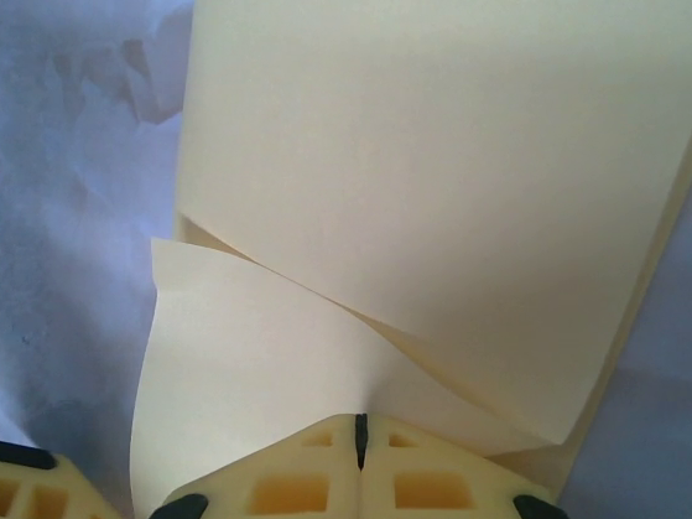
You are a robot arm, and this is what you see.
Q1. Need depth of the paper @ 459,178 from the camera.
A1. Roughly 7.9 centimetres

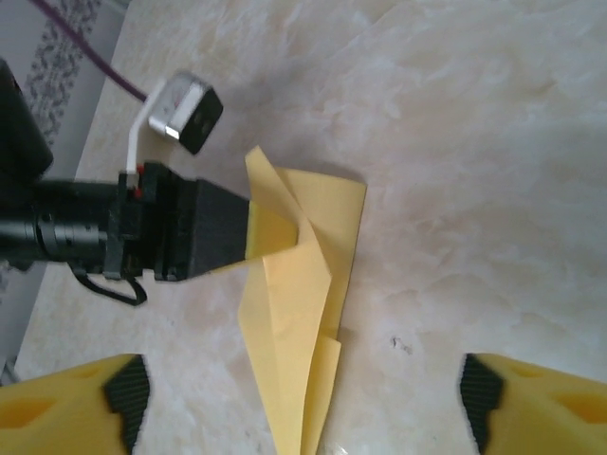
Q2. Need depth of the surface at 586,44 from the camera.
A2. Roughly 18.3 centimetres

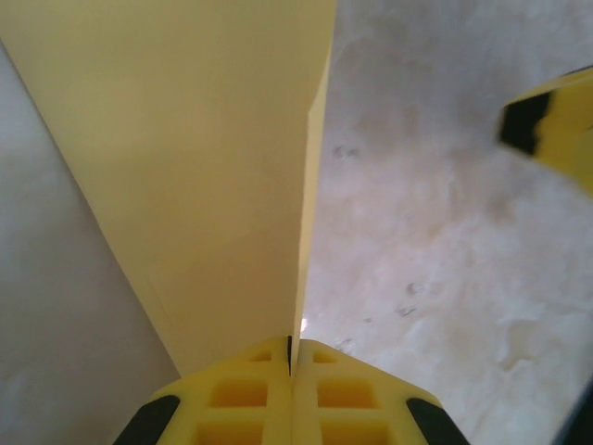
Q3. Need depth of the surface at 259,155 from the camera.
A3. Roughly 12.8 centimetres

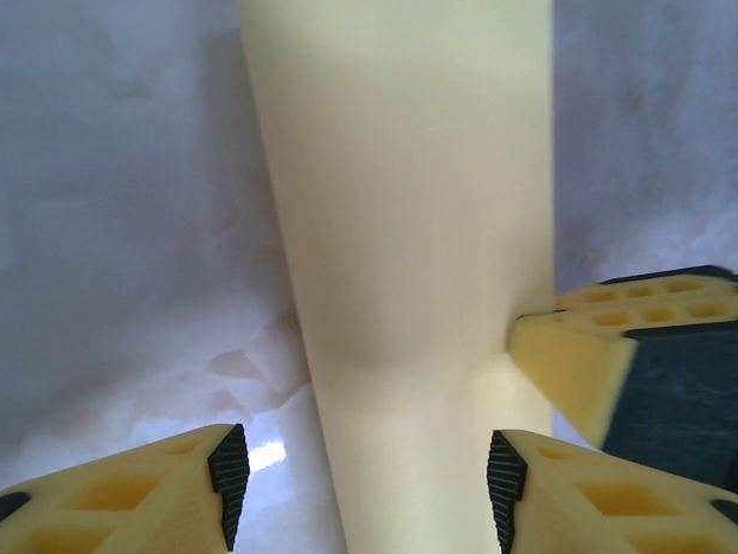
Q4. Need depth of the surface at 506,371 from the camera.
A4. Roughly 15.8 centimetres

